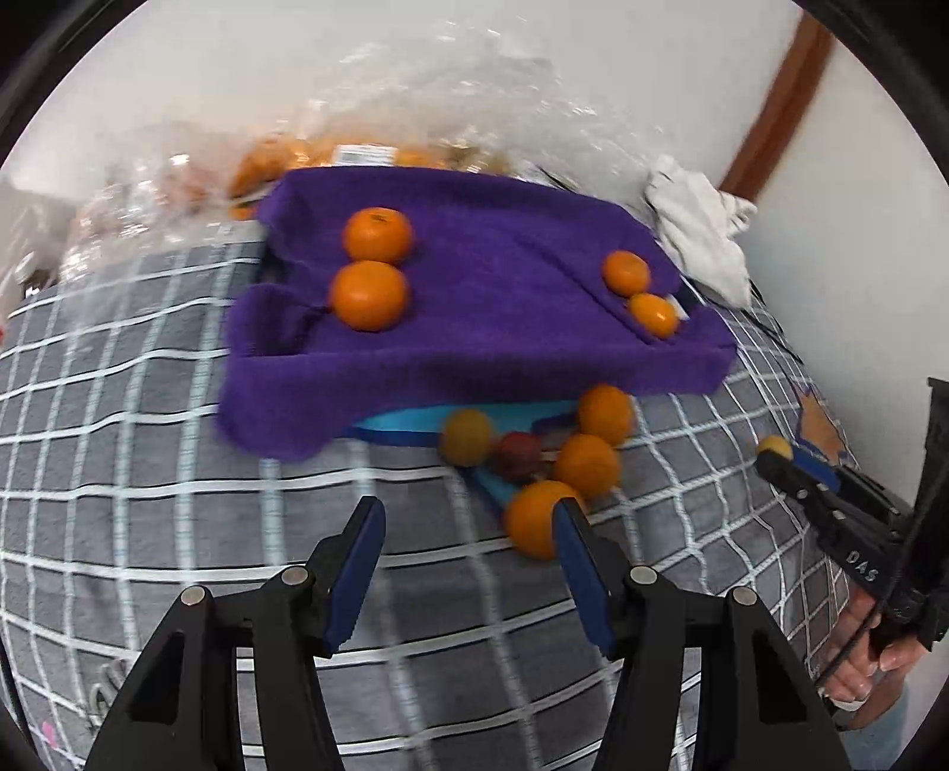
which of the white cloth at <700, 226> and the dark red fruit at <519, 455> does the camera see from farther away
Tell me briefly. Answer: The white cloth is further.
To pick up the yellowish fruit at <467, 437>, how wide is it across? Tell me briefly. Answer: The yellowish fruit at <467, 437>: about 24 mm.
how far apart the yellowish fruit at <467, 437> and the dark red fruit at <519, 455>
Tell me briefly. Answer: They're about 25 mm apart.
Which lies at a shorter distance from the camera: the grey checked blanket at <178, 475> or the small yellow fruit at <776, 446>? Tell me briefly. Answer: It looks like the grey checked blanket is nearer.
